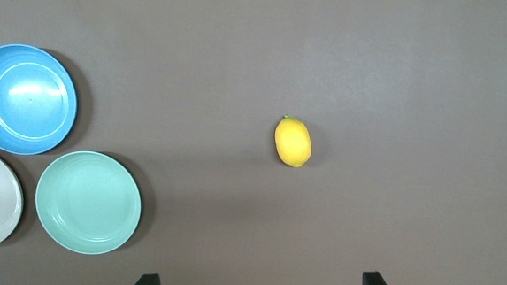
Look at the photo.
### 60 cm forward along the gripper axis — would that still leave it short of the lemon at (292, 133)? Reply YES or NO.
NO

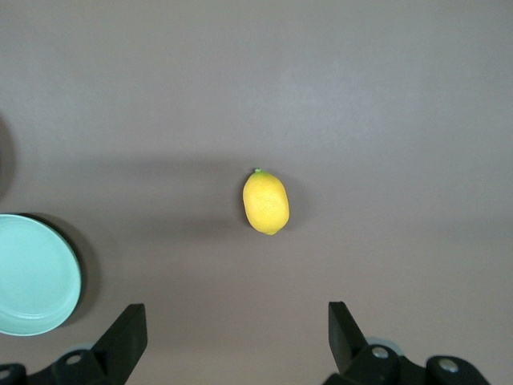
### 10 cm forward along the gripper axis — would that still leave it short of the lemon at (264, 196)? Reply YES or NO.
YES

